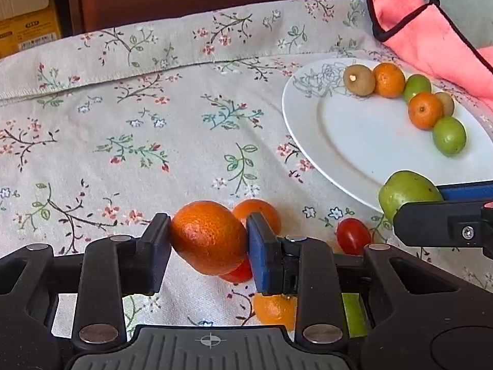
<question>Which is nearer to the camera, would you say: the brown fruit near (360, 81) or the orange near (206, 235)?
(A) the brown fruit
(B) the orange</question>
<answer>B</answer>
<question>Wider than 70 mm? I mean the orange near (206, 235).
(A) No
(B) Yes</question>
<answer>A</answer>
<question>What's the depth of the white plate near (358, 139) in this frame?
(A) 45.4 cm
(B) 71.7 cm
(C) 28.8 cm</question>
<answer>C</answer>
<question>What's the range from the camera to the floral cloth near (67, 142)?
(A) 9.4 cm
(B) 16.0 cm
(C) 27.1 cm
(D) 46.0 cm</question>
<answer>C</answer>
